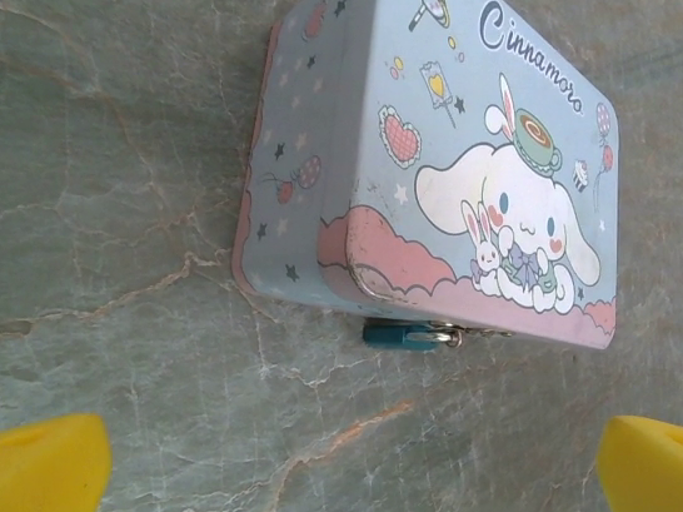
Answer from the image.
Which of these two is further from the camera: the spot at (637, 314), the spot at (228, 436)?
the spot at (637, 314)
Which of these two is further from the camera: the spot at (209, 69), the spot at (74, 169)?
the spot at (209, 69)
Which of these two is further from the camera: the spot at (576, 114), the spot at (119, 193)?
the spot at (576, 114)
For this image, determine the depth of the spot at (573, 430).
13.9 inches
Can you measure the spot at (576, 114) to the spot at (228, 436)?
8.1 inches
